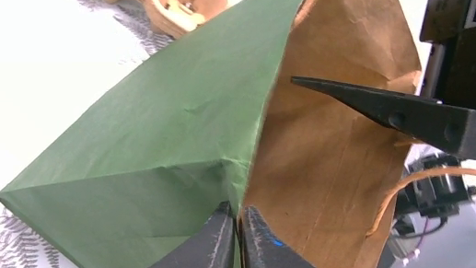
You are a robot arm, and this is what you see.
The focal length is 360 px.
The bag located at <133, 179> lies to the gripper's left.
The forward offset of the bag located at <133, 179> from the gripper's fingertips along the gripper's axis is 2.0 cm.
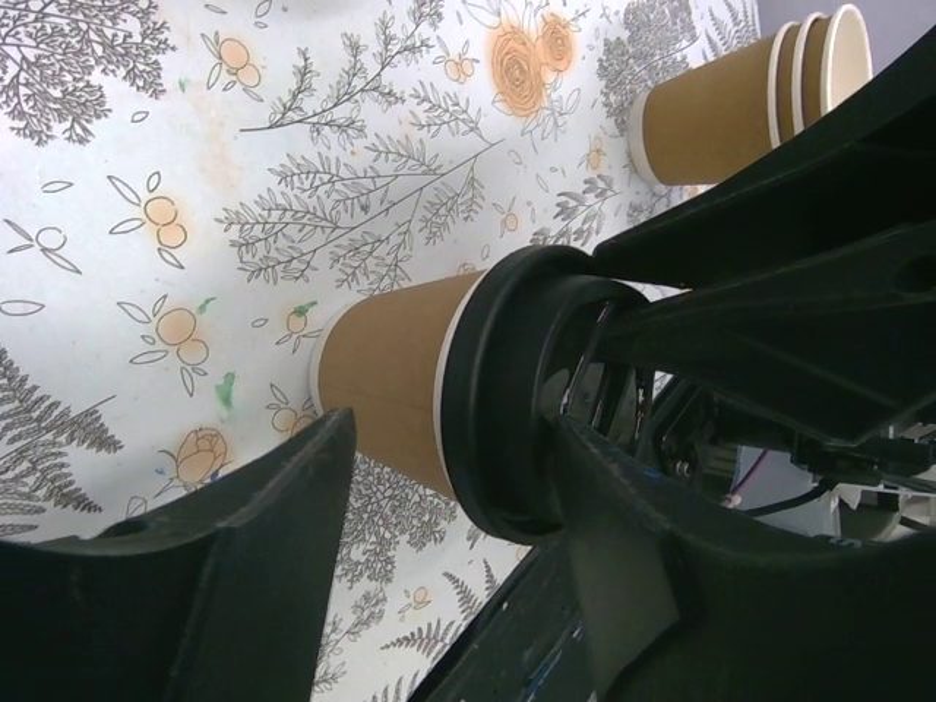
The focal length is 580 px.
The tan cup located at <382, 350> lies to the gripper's left.
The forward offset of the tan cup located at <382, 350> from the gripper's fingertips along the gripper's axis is 3.4 cm.
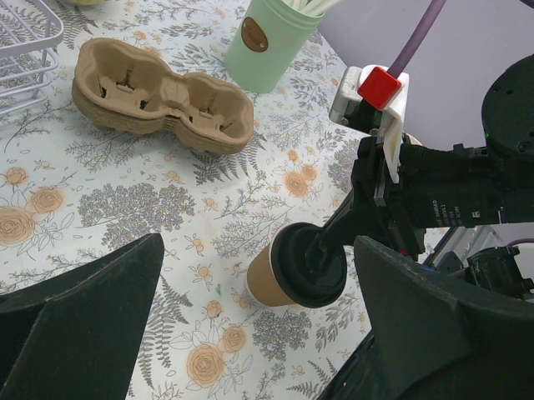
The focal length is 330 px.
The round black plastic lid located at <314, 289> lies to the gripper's right.
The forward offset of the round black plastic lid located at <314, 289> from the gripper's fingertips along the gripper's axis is 5.7 cm.
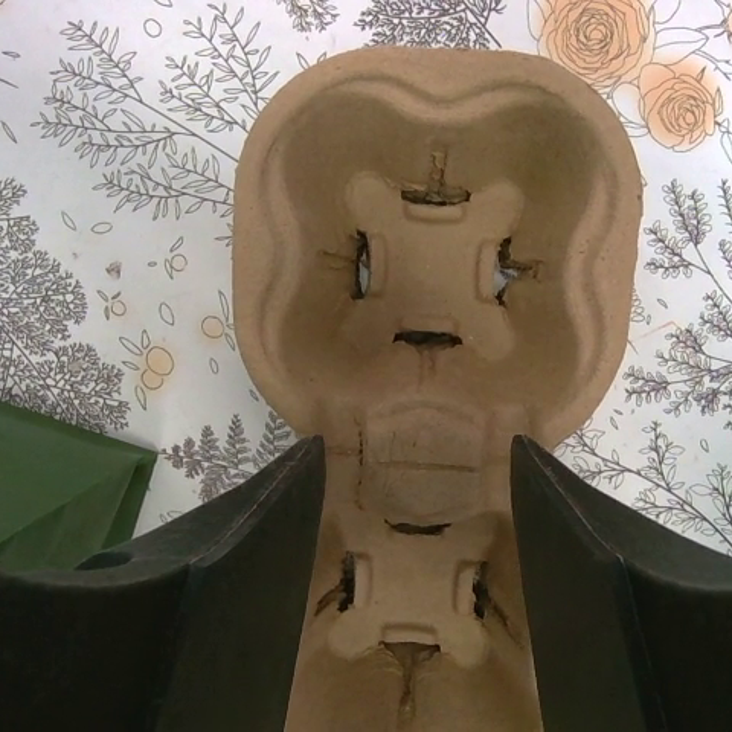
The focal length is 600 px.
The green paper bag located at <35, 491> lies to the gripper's left.
